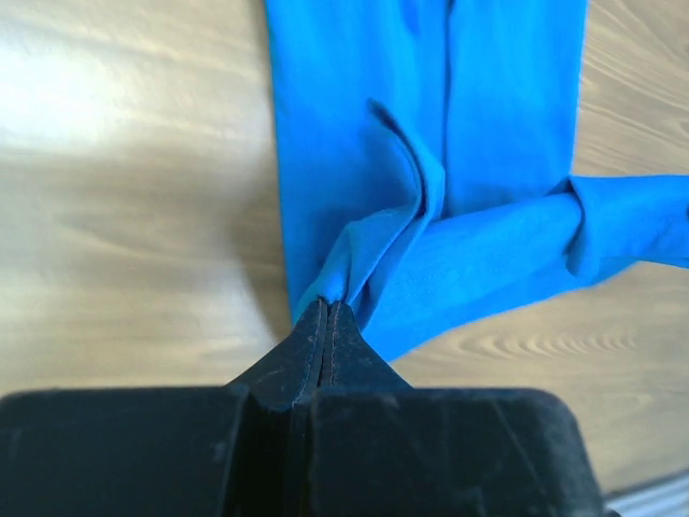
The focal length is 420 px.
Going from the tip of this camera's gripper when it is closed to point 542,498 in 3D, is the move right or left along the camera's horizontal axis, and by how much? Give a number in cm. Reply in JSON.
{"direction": "right", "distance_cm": 1.9}

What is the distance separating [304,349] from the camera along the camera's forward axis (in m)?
0.099

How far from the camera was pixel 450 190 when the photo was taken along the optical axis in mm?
275

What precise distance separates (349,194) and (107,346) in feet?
0.489

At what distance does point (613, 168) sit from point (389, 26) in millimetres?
239

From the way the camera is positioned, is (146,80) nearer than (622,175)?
Yes

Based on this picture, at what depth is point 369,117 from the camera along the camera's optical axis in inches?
9.30

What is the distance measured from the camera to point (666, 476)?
544 mm

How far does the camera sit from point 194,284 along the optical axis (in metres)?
0.221

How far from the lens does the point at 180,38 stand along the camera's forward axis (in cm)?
19.1

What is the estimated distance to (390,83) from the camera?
0.776ft

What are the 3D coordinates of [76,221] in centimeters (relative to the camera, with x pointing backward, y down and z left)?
(-19.1, -2.0, 12.4)

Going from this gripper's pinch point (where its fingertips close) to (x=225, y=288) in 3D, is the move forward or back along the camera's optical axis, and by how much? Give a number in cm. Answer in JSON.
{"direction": "forward", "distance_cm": 7.9}

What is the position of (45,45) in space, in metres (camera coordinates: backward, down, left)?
(-0.171, -0.090, 0.124)

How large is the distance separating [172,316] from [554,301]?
300 millimetres

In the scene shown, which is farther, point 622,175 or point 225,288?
point 622,175

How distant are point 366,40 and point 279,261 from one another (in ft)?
0.425

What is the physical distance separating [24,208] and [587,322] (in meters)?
0.421

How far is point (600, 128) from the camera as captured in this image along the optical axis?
330 millimetres

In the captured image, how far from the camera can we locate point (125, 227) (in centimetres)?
20.0

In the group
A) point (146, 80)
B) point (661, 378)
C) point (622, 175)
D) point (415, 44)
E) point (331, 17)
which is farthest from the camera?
point (661, 378)

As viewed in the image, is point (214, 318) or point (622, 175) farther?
point (622, 175)

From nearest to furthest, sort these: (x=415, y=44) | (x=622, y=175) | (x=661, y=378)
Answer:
(x=415, y=44) < (x=622, y=175) < (x=661, y=378)

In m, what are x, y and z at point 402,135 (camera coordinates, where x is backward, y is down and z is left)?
(-0.236, -0.072, -0.031)

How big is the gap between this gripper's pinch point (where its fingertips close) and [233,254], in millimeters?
97

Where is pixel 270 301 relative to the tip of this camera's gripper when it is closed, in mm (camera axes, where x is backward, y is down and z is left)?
(-92, 5, 38)
